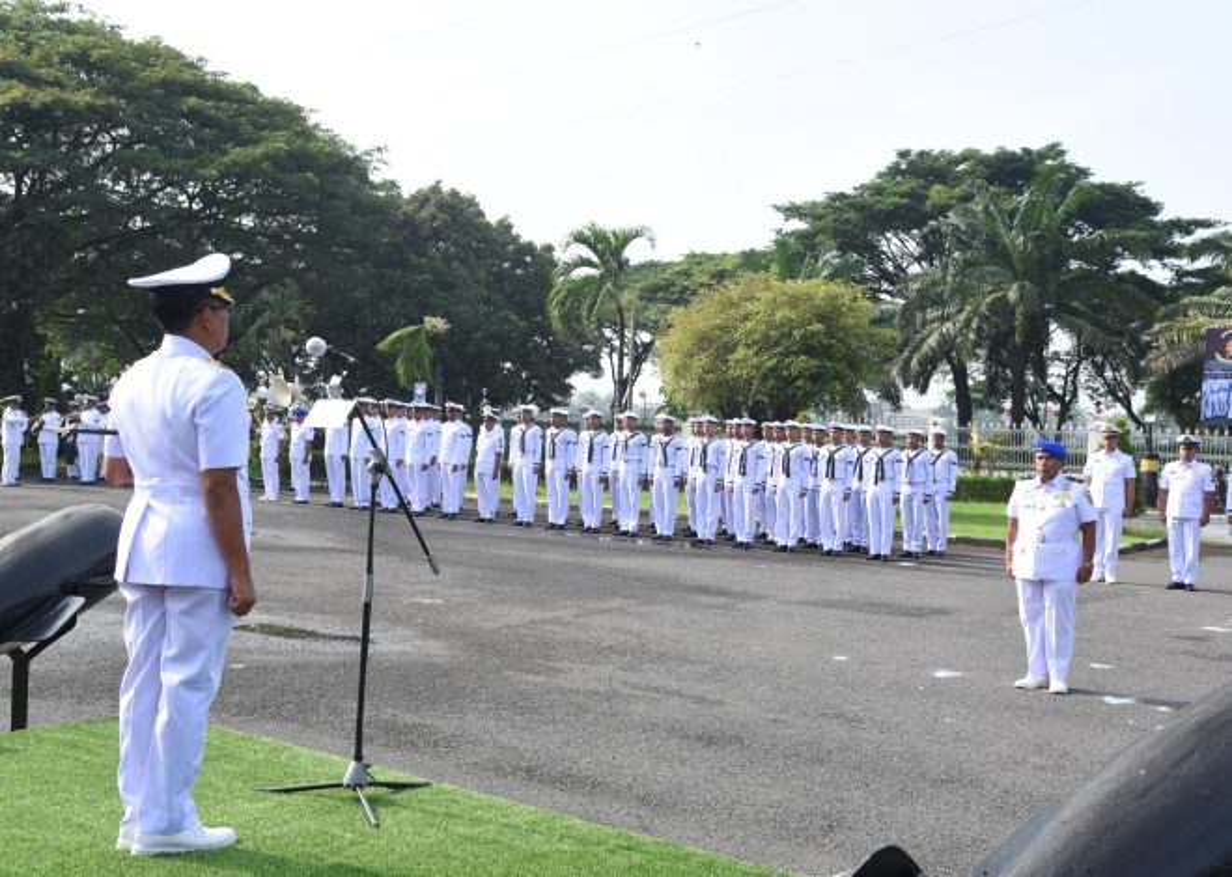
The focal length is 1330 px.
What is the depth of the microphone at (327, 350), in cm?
523.0
